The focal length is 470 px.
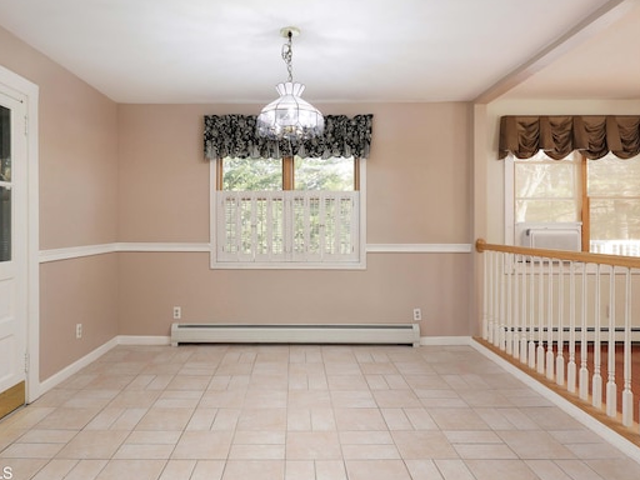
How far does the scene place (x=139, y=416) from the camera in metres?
2.81

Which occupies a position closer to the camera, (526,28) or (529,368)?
(526,28)

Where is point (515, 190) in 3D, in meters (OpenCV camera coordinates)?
(1.95, -0.50, 4.80)

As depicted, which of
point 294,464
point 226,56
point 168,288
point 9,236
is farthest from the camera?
point 168,288

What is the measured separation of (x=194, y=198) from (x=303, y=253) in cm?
121

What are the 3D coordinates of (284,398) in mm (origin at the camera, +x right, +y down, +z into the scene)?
(-247, 1074, 3173)

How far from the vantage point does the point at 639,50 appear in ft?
11.5

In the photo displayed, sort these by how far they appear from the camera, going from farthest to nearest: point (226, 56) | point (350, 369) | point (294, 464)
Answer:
point (350, 369) → point (226, 56) → point (294, 464)

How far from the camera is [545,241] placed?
4696 mm

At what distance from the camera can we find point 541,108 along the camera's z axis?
4.78 meters

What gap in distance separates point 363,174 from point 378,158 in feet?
0.72

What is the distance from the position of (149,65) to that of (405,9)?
6.37 feet

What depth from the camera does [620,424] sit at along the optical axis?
8.62 ft

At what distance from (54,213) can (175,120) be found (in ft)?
5.41

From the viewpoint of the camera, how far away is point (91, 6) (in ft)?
8.11

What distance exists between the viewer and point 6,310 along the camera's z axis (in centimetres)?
277

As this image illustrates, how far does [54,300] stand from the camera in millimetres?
3325

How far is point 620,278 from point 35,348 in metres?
5.40

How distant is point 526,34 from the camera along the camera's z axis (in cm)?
304

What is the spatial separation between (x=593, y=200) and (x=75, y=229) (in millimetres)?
4829

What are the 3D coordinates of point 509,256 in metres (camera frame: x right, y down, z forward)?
(1.55, 0.14, 3.95)

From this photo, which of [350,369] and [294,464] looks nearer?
[294,464]

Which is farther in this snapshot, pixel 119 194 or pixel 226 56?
pixel 119 194
